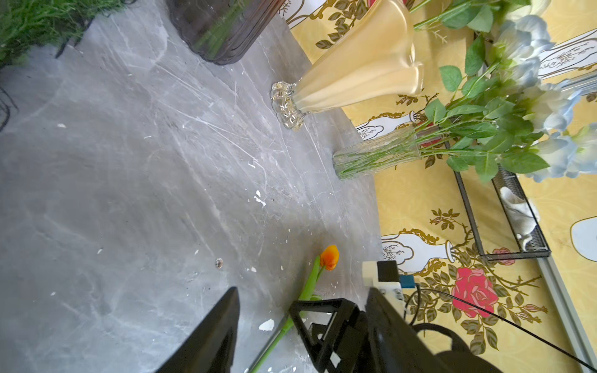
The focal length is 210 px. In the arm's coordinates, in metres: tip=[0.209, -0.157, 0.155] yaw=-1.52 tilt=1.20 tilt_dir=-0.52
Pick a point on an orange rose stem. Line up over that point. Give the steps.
Orange rose stem: at (309, 288)
Spot straight below the gripper: (154, 292)
Error right in the picture ≈ 0.210 m
Error up in the picture ≈ 0.000 m
Picture right, in the arm's axes = (cos(yaw), sin(yaw)) = (cos(-1.52), sin(-1.52)) = (0.051, -0.999)
Picture up, in the arm's axes = (-sin(yaw), cos(yaw)) = (0.999, 0.051)
Move = error right · picture right + error up · picture up = 0.210 · (0.051, -0.999) + 0.000 · (0.999, 0.051) = (0.011, -0.210) m
Goal = tip + move = (0.209, -0.157) + (0.011, -0.210) = (0.220, -0.367) m
Distance to move = √(0.011² + (-0.210)²) = 0.210 m
Lined up already (within 0.02 m)? 0.210 ≥ 0.02, so no
